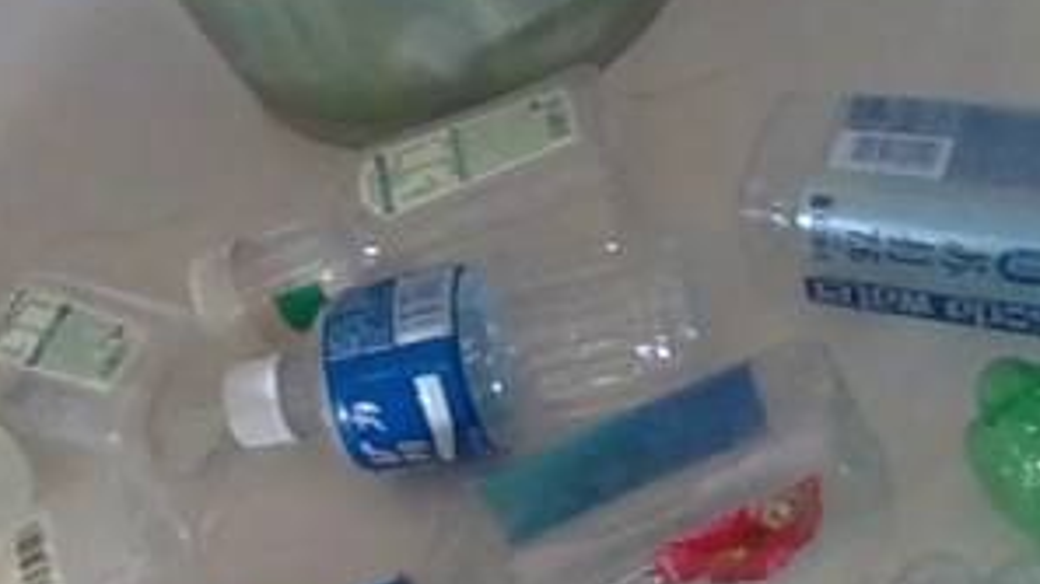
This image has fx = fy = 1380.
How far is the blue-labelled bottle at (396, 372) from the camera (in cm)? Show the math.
True span ≈ 15.7 cm
Opposite edges: (224, 400), (694, 326)
Apparent span = √((694 − 224)² + (400 − 326)²) = 476 px
Distance from the camera = focal length × true span / apparent span = 1380 × 15.7 / 476 = 45.5 cm
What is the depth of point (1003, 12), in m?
0.486
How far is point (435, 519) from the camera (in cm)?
46.0
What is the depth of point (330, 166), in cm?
57.3
